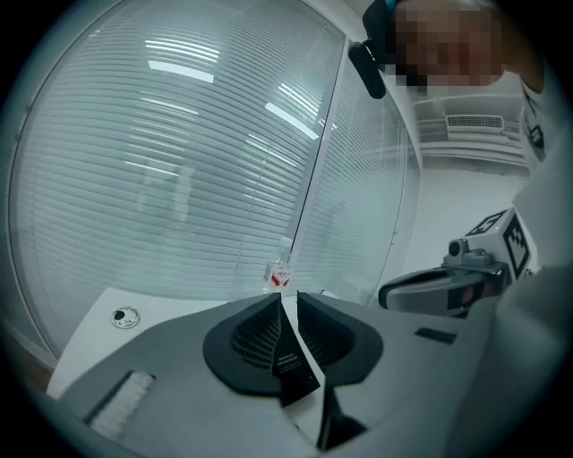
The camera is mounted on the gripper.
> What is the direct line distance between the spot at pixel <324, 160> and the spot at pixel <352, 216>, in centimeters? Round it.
32 centimeters
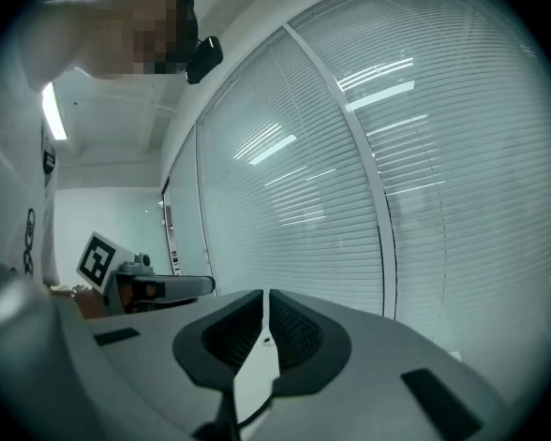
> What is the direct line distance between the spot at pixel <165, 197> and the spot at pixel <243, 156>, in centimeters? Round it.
247 centimeters
